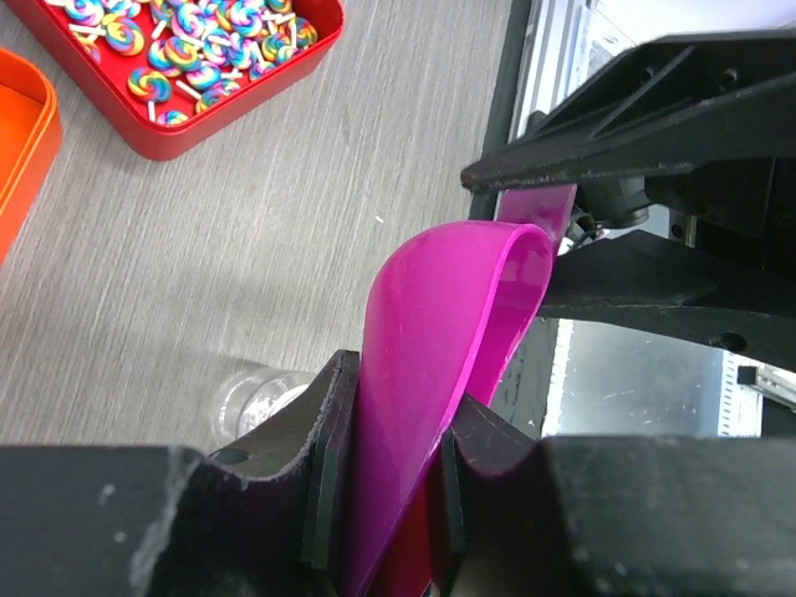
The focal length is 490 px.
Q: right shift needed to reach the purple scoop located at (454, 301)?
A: yep
